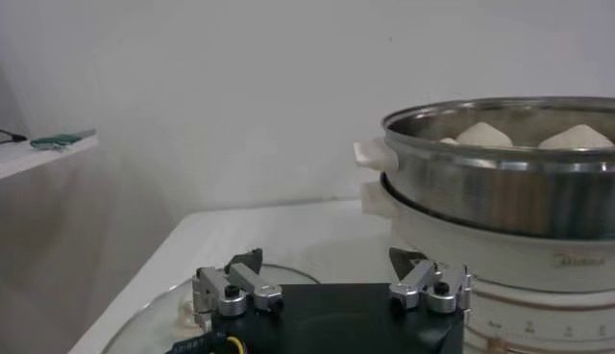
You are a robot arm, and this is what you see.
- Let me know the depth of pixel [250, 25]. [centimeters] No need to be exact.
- 59 cm
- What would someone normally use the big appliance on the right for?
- It is normally used for cooking food, such as by steaming it.
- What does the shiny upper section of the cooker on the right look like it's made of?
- It looks like it's made of stainless steel.
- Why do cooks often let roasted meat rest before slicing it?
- Resting helps the meat keep more of its juices when it is cut.
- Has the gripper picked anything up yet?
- No, its jaws are open and there is nothing between them.
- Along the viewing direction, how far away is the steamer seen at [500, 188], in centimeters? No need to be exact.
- 25 cm
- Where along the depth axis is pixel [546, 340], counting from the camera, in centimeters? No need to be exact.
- 28 cm
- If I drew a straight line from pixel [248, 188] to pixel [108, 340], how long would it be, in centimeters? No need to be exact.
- 38 cm
